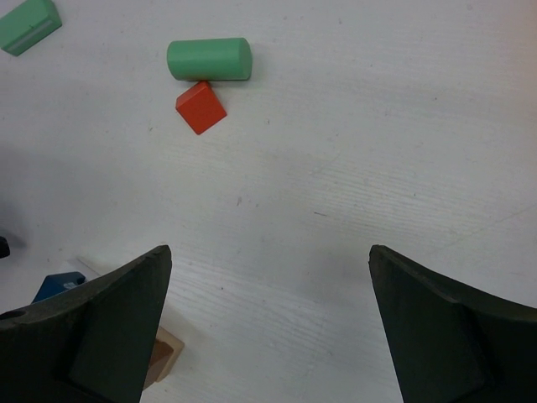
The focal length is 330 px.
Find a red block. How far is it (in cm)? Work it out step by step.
Pixel: (201, 107)
Opposite edges: (188, 90), (212, 124)
Size in pixels = √((212 − 188)² + (124 − 90)²) = 42 px
True size ≈ 3.1 cm
Depth = focal length × true size ÷ size in pixels = 330 × 3.1 ÷ 42 = 24.4 cm
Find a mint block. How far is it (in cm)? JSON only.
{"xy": [28, 25], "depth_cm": 28.7}
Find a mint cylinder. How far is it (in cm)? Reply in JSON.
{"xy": [209, 60], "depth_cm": 23.5}
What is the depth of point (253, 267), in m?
0.24
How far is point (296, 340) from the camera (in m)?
0.23
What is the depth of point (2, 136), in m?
0.30
